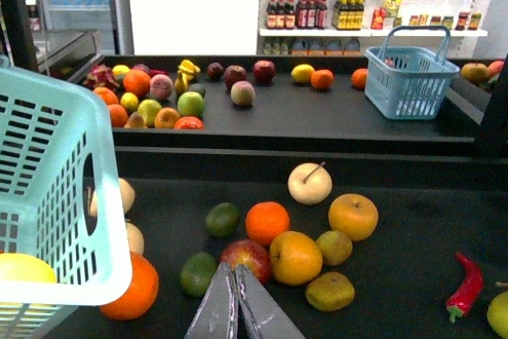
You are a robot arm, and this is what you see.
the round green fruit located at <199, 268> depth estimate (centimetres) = 65.1
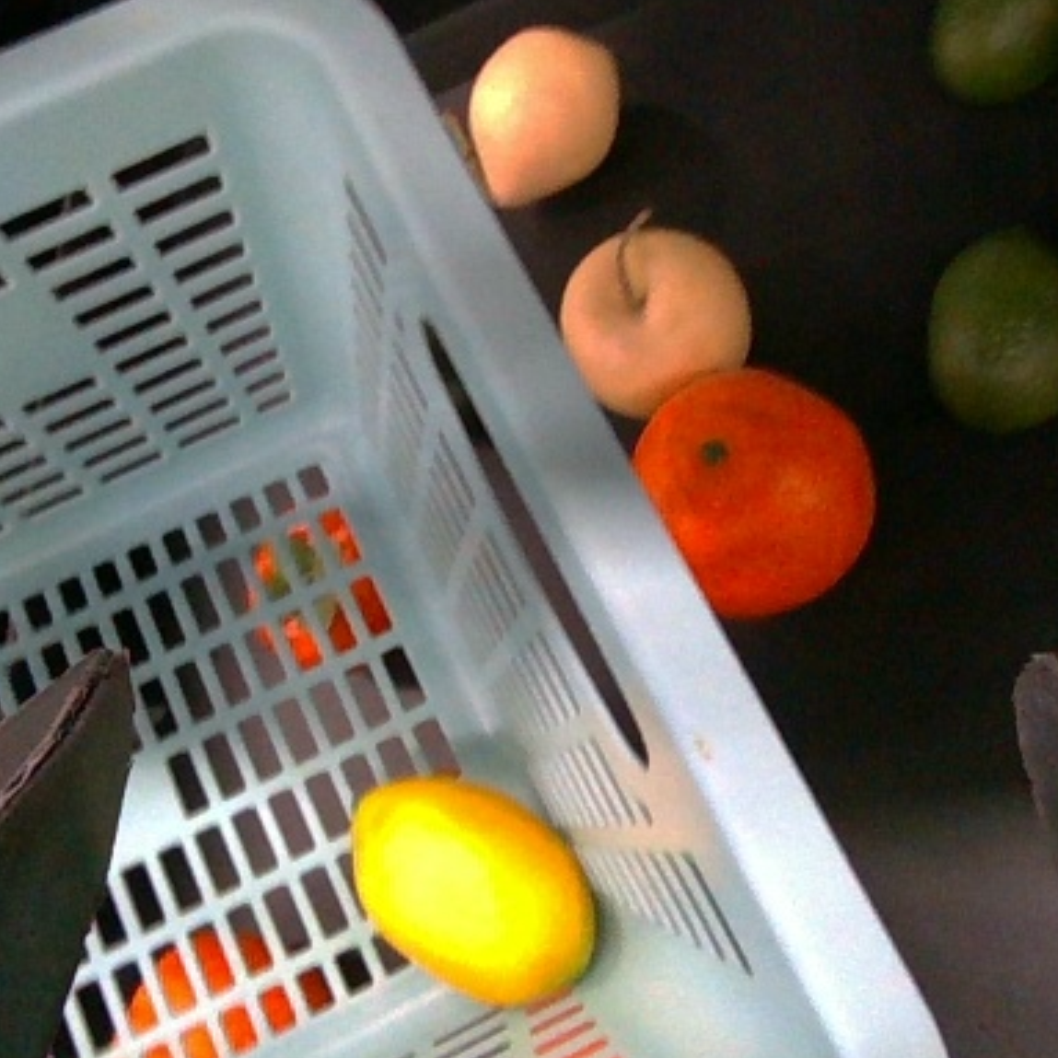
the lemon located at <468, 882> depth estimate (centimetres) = 32.5
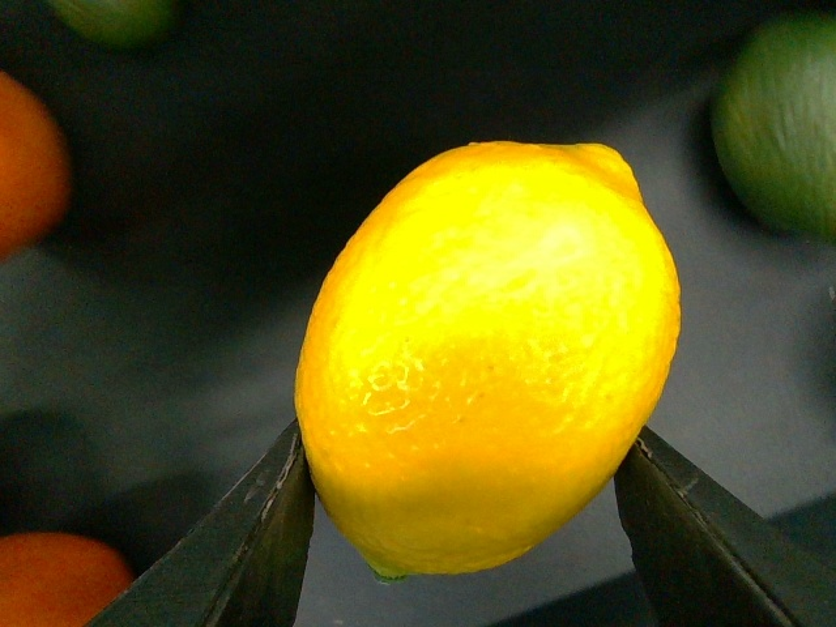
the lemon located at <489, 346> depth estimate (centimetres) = 7.0
